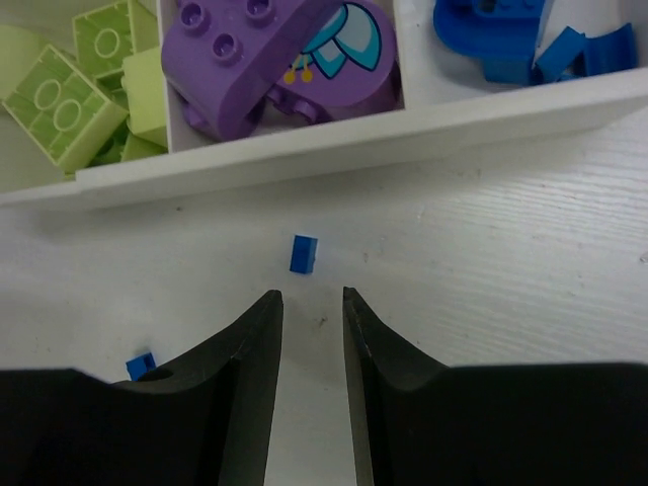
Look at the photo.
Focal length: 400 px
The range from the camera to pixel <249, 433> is 8.7 cm.
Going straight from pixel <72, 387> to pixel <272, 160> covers 9.5 cm.
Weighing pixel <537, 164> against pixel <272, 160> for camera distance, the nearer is pixel <272, 160>.
